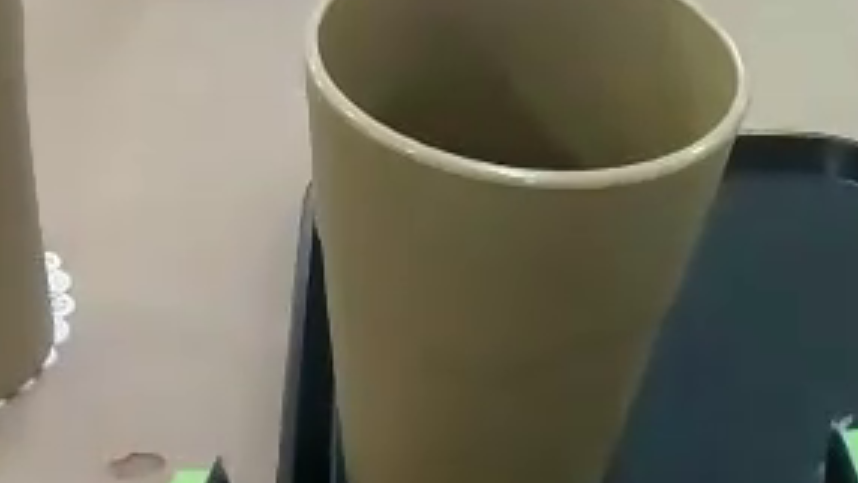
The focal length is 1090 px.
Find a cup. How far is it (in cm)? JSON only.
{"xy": [523, 112], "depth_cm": 25.8}
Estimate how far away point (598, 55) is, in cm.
24.6
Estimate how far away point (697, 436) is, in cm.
32.7
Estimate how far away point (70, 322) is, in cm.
33.8
